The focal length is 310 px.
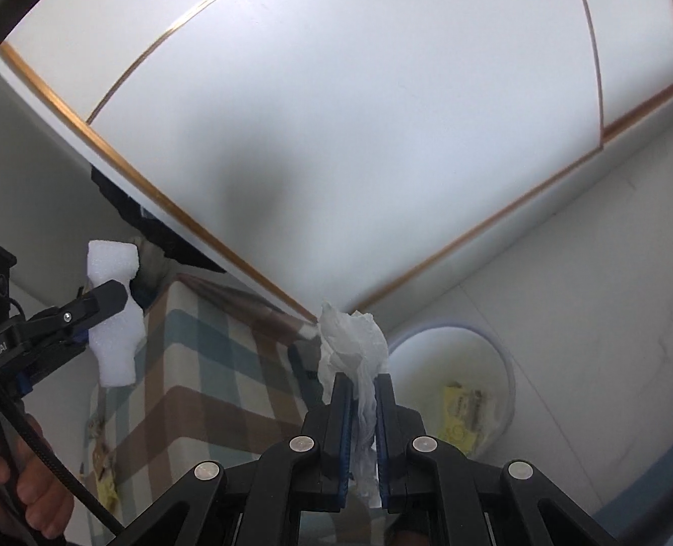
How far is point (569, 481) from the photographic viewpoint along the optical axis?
0.32 m

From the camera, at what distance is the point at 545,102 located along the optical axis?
1.282 feet

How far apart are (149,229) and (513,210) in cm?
73.7

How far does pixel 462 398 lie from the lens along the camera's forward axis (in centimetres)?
48.3

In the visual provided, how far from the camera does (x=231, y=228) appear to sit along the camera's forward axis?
1.363 ft

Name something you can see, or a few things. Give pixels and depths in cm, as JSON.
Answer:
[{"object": "foam", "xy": [118, 320], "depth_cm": 14.6}, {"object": "crumpled white tissue", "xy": [350, 337], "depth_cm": 11.2}, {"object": "yellow wrapper", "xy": [460, 406], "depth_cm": 47.3}, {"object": "round white trash bin", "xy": [475, 354], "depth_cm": 40.7}]

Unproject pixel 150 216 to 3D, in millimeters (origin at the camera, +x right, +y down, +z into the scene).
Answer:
(-312, -100, 450)

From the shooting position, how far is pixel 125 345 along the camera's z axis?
14.8cm

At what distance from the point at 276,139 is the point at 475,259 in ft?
1.55

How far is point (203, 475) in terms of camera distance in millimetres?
60

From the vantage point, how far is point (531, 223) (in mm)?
591

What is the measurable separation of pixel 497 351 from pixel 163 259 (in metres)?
1.90

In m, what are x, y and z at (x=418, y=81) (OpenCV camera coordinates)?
(0.101, -0.256, 0.342)

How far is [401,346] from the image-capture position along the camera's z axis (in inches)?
16.32

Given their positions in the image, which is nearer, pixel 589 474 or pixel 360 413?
pixel 360 413

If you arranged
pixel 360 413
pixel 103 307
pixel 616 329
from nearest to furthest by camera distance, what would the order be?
pixel 360 413 → pixel 103 307 → pixel 616 329

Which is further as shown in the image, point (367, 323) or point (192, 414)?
point (192, 414)

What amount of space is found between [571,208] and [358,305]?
1.867 ft
